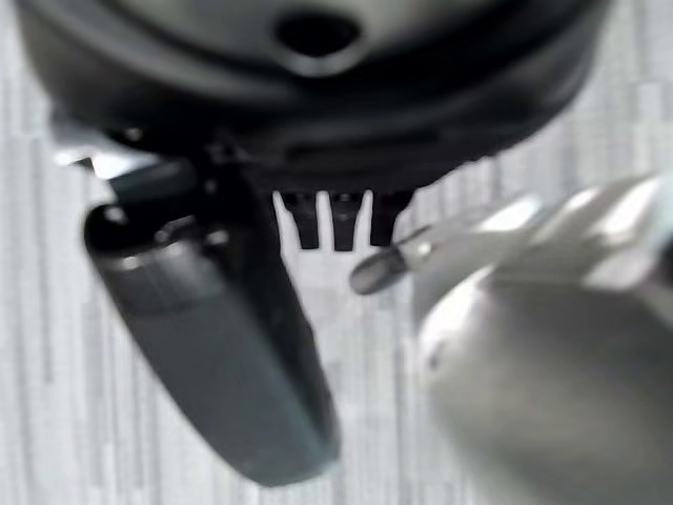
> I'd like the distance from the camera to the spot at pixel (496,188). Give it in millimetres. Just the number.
575
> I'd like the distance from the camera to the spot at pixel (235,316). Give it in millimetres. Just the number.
60
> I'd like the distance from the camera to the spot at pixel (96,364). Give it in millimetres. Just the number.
553
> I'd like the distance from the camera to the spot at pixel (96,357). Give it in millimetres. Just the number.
553
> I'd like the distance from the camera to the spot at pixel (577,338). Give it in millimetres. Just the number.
123
